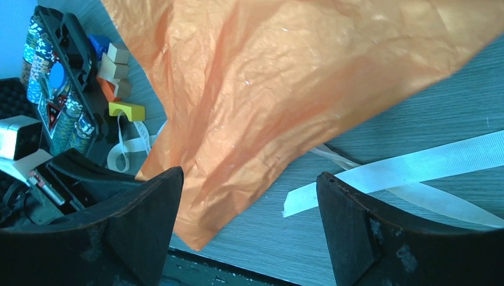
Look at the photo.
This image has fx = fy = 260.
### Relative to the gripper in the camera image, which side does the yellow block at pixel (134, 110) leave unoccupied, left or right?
right

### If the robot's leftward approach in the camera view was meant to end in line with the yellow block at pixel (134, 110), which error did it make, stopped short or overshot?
stopped short

